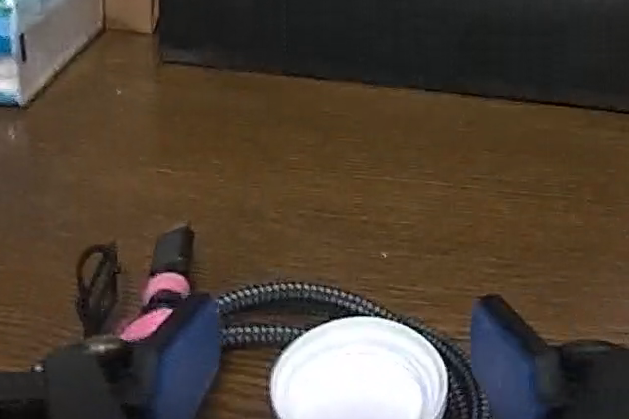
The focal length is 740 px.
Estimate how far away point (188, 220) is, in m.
0.251
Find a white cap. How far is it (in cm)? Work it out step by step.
Pixel: (359, 398)
Edge pixels: (269, 398), (447, 398)
Size in pixels = 447 - 269 = 178 px
Real size ≈ 4.0 cm
Distance = focal length × real size / size in pixels = 740 × 4.0 / 178 = 16.6 cm
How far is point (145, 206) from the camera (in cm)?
25.5
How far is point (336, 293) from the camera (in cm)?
21.1
